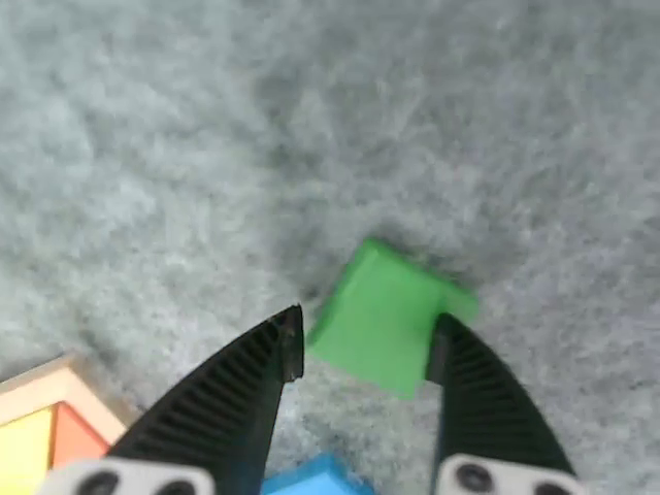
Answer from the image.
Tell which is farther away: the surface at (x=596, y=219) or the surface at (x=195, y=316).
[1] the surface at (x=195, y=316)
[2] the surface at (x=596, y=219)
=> 1
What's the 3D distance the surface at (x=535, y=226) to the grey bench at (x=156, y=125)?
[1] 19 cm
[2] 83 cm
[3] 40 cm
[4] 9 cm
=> 4
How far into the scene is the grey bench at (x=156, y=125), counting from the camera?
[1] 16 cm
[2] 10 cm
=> 2
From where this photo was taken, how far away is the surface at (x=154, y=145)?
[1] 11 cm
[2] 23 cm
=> 1
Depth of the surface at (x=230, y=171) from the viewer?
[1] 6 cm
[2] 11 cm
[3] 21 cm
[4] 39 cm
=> 2
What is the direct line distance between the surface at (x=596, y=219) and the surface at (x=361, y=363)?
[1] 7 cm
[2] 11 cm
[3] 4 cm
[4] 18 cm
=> 1
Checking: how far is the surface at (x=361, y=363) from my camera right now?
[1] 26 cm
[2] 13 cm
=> 2
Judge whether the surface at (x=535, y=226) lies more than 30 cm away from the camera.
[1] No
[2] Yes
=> 1
